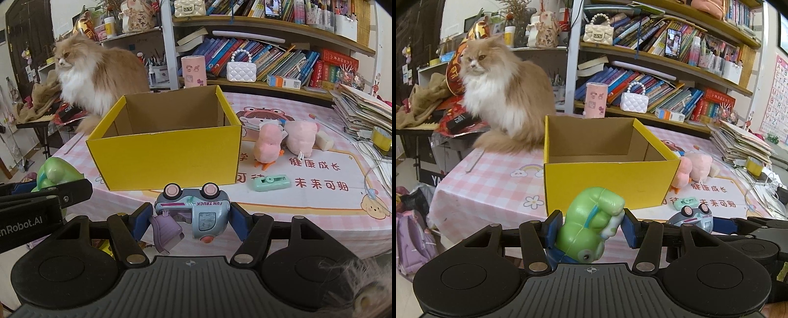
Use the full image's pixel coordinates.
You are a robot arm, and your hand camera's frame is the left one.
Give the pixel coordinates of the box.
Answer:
(167, 156)

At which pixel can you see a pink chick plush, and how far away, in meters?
[267, 144], 0.316 meters

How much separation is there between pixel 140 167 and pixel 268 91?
2.122 ft

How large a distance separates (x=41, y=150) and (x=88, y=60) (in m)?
2.326

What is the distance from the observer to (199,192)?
0.414 ft

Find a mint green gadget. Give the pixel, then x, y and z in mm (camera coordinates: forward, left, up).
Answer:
(270, 182), at (293, -141, -35)

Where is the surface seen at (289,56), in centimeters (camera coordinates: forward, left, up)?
(60.2, -42.6, 45.3)

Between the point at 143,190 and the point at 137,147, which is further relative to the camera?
the point at 143,190

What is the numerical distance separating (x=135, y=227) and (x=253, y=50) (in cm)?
80.4

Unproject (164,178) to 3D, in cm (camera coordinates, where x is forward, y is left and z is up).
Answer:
(30.7, 4.3, -2.8)

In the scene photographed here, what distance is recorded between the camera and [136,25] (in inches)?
23.27

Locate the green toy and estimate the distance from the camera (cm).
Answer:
[56,175], 11.9 cm

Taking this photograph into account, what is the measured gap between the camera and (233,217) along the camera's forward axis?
0.383 feet

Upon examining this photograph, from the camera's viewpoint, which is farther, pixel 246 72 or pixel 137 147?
pixel 246 72

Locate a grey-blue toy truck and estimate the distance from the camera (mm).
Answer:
[193,211], 118 mm

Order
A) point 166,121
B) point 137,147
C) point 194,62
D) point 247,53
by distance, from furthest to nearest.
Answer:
point 247,53
point 194,62
point 166,121
point 137,147

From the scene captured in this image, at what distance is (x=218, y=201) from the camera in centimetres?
12.0

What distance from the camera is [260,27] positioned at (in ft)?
1.882

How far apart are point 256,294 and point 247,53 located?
2.619 feet

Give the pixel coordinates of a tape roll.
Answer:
[381, 138]

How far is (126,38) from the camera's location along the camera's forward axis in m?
0.897

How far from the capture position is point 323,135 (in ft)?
1.222

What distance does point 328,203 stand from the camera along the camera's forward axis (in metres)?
0.258
